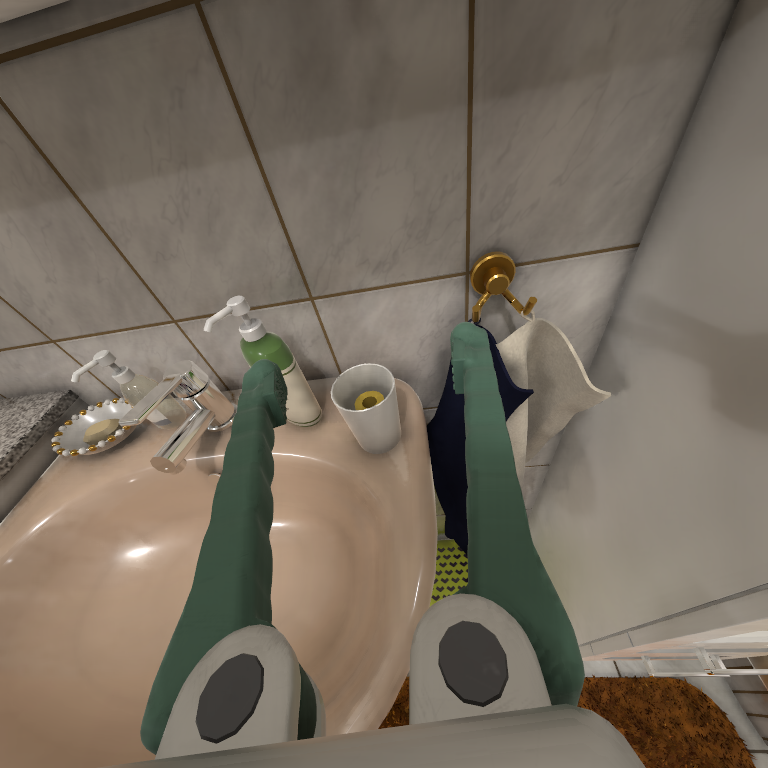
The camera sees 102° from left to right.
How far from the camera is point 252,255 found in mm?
359

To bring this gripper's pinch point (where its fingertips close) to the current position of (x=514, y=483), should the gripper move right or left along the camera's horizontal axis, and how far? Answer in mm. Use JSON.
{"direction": "right", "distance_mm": 40}

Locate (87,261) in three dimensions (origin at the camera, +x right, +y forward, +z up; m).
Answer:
(-0.353, 0.364, 0.146)

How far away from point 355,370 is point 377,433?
3.08 inches

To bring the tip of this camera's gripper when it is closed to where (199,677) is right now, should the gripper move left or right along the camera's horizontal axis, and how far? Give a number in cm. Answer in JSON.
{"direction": "left", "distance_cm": 1.8}

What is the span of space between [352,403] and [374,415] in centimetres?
7.0

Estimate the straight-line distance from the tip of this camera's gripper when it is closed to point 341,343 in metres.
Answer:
0.288

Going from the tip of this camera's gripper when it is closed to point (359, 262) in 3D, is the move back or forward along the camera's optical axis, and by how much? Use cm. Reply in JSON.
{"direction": "forward", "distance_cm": 19.2}

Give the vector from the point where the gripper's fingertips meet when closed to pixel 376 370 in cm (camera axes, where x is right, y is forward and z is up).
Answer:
(0.1, 18.8, 0.3)

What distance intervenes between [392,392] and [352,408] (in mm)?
82

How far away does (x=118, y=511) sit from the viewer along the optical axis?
451 millimetres

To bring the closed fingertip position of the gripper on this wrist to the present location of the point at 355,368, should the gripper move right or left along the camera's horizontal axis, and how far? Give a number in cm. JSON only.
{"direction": "left", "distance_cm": 2.4}

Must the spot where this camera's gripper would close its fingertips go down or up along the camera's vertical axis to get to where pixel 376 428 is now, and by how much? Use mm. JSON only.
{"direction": "down", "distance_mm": 62}

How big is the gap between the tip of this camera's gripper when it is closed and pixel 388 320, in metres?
0.261

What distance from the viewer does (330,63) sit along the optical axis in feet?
0.812

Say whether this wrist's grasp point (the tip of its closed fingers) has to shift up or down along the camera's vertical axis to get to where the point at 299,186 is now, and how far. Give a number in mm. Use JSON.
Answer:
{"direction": "up", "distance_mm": 186}

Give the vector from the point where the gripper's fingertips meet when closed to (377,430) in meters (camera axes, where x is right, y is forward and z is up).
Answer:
(0.003, 0.169, -0.065)

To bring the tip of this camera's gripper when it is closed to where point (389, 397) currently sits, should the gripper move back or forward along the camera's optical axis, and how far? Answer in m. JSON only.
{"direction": "forward", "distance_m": 0.147}

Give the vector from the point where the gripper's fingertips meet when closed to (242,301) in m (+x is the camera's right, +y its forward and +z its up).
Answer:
(-0.136, 0.141, 0.072)

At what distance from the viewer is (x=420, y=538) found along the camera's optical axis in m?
0.305
